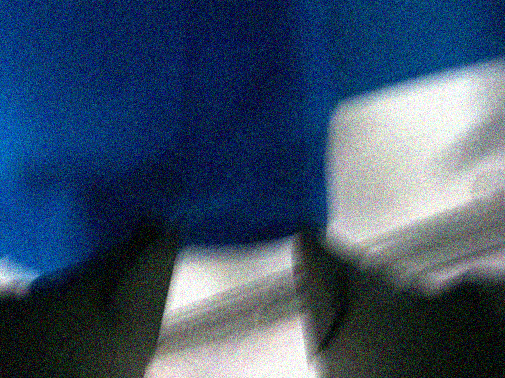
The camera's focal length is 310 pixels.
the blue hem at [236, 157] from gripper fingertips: 4 cm
